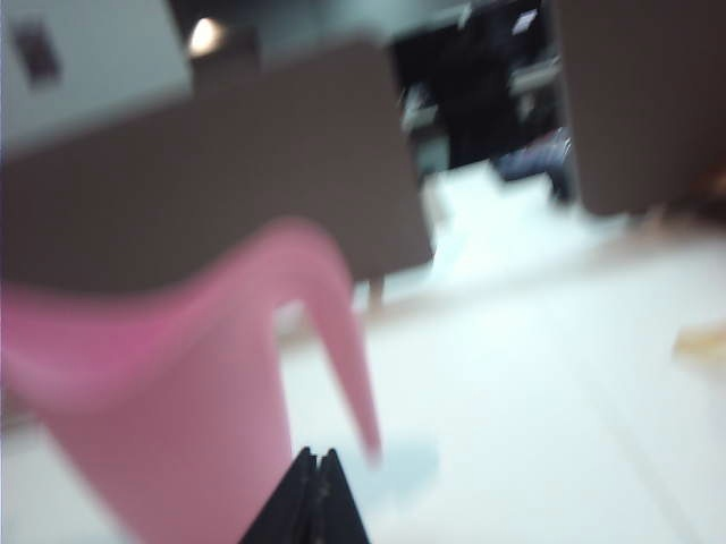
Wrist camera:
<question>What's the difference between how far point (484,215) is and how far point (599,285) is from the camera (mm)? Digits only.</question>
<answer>398</answer>
